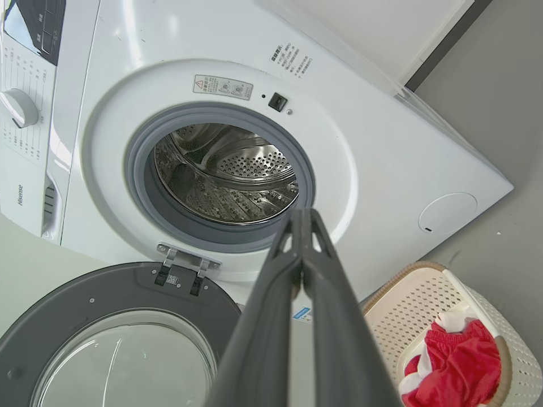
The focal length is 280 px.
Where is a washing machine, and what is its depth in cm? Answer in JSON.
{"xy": [199, 83], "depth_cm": 39.6}
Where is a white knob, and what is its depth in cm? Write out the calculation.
Location: (18, 106)
Endpoints: (12, 89), (25, 126)
Size in pixels = sqrt((25 - 12)^2 + (126 - 89)^2) = 39 px
Real size ≈ 5.6 cm
Depth = focal length * real size / size in pixels = 280 * 5.6 / 39 = 40.2 cm
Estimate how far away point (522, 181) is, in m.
0.536
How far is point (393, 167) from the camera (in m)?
0.470
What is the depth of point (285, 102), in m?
0.412
